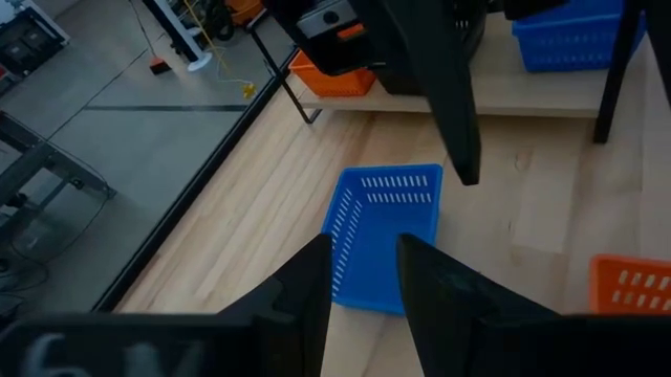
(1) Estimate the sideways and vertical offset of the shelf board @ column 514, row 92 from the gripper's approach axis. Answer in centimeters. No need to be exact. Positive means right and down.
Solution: [19, -3]
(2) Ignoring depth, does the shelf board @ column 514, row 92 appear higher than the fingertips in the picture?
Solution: yes
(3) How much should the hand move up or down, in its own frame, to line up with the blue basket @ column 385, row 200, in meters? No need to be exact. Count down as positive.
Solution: 0.09
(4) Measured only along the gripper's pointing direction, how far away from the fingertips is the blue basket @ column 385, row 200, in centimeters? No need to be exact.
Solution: 28
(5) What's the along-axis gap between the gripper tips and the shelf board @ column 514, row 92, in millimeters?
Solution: 301
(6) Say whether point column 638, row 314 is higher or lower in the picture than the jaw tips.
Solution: lower
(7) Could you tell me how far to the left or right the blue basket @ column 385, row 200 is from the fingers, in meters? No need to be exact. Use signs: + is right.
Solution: 0.04
